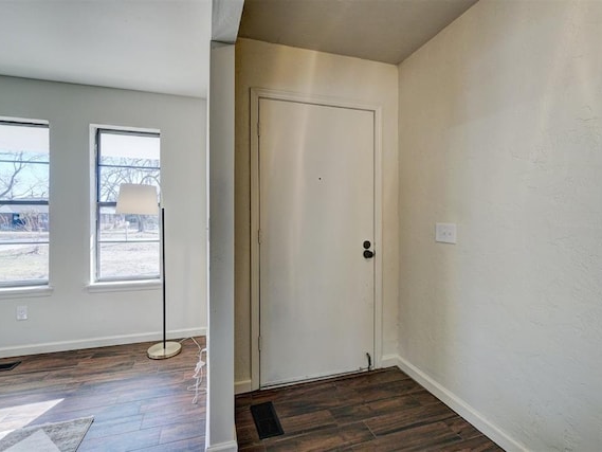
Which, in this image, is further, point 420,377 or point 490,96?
point 420,377

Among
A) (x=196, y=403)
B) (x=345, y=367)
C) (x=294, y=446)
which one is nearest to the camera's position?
(x=294, y=446)

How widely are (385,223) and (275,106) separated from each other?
1.28 metres

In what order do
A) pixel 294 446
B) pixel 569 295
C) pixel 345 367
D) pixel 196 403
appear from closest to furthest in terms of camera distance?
pixel 569 295
pixel 294 446
pixel 196 403
pixel 345 367

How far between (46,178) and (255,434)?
2.98m

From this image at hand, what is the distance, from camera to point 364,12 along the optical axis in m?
1.73

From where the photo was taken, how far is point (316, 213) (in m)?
2.16

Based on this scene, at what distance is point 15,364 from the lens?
7.65 ft

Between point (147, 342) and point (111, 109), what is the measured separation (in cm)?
237

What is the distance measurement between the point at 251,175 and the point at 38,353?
265 cm

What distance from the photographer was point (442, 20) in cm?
184

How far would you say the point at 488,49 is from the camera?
1.64m

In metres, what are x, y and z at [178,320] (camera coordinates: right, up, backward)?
(-1.30, -0.99, -2.88)

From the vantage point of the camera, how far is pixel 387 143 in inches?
92.0

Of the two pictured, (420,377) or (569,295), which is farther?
(420,377)

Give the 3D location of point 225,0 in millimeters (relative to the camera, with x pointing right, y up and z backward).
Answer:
(-315, 939, -1146)

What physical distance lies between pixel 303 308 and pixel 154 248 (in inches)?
72.2

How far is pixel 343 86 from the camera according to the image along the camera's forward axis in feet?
7.27

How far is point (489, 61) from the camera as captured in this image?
1.64 metres

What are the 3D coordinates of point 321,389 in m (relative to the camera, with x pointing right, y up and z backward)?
(0.15, -1.21, -2.06)

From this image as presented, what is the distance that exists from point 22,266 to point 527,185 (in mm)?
4051

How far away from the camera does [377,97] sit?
231 cm

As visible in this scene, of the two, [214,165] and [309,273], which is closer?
[214,165]
